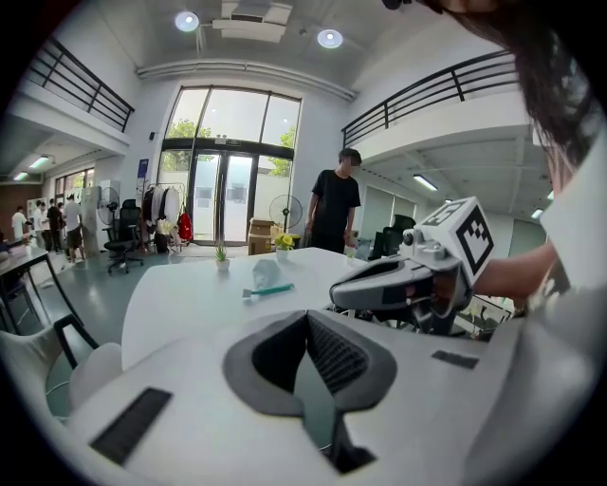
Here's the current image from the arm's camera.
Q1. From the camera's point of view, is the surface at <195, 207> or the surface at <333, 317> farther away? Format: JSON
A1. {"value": "surface at <195, 207>"}

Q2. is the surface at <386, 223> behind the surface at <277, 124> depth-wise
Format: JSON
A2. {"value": true}

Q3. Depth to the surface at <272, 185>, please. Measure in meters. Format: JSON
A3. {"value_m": 3.53}

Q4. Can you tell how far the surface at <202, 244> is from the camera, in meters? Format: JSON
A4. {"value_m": 3.18}

